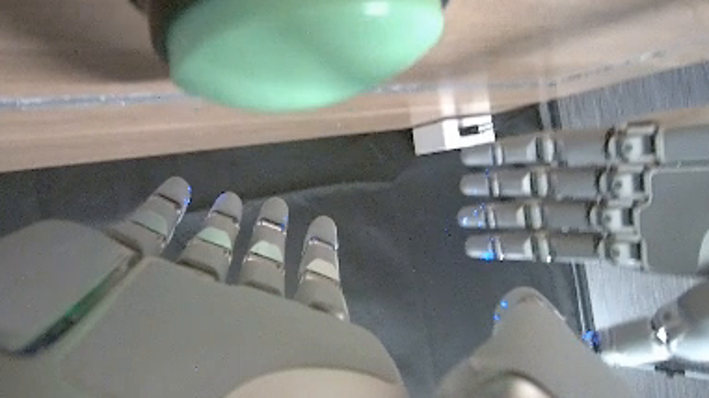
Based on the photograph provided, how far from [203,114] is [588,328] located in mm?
912

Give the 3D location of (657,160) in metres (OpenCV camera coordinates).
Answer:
(0.170, -0.021, 0.264)

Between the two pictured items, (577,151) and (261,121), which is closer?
(577,151)

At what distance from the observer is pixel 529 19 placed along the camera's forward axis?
244mm

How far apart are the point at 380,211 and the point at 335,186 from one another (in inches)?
3.60

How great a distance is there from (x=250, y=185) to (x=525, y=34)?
374mm

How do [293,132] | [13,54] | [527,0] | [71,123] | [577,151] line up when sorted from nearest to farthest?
[13,54] < [527,0] < [71,123] < [577,151] < [293,132]

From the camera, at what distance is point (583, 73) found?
0.526 m

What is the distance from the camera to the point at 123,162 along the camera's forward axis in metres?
0.442

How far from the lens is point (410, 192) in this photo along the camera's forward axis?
733mm

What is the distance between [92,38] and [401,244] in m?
0.597

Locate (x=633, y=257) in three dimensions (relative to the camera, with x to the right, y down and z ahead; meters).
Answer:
(0.168, 0.033, 0.283)

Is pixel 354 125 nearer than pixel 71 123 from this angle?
No

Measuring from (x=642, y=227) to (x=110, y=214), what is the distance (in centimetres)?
46.7

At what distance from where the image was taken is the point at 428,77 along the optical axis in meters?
0.341

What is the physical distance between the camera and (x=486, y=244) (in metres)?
0.353

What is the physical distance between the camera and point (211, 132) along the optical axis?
1.279 ft

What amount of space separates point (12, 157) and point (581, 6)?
1.381ft

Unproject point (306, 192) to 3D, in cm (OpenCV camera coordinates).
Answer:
(-7.4, -0.9, 60.3)

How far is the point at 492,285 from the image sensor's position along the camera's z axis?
2.636 ft

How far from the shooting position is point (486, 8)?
0.208 meters

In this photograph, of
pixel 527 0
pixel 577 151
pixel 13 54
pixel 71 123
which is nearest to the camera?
pixel 13 54
